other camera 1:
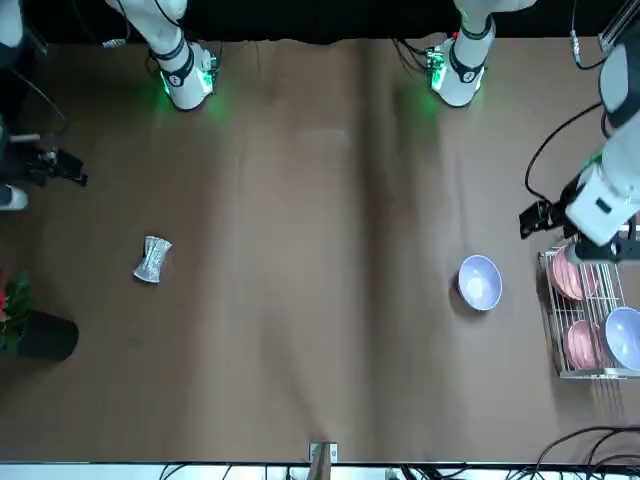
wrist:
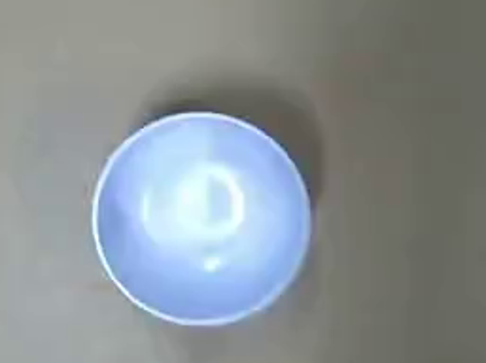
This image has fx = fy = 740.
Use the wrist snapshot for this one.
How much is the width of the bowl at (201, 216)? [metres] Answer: 0.142 m.
